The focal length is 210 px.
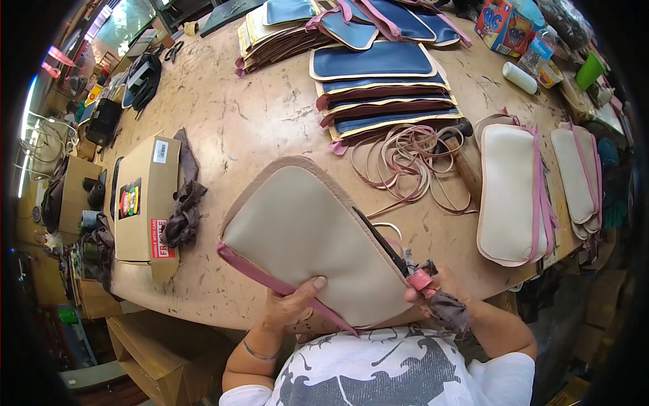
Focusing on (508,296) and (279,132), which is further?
(508,296)

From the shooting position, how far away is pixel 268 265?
19.3cm

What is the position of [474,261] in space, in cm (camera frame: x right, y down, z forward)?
(22.7, 8.7, 25.5)

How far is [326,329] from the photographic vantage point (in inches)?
10.72

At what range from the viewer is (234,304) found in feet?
0.981

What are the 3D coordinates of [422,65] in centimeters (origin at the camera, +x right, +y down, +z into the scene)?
(16.6, -24.9, 27.9)

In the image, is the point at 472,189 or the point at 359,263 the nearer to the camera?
the point at 359,263

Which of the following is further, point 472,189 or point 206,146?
point 206,146

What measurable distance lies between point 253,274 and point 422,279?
0.159m

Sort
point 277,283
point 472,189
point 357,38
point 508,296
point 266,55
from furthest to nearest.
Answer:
point 508,296, point 266,55, point 357,38, point 472,189, point 277,283

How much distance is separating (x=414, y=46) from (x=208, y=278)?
1.943ft

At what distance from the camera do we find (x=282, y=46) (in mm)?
331

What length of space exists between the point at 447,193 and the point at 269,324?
1.002ft

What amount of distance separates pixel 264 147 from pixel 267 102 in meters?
0.098

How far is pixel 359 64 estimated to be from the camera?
0.295m

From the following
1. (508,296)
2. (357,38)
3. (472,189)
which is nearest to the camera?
(472,189)

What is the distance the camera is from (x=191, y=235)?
1.001 ft

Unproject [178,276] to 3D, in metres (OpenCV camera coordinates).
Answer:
(-0.307, 0.145, 0.324)

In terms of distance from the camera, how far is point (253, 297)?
297 millimetres

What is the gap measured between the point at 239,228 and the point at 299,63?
1.179 feet

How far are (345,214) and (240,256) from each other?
0.105 metres

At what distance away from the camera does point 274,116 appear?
1.111 ft

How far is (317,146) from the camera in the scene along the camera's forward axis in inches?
12.60
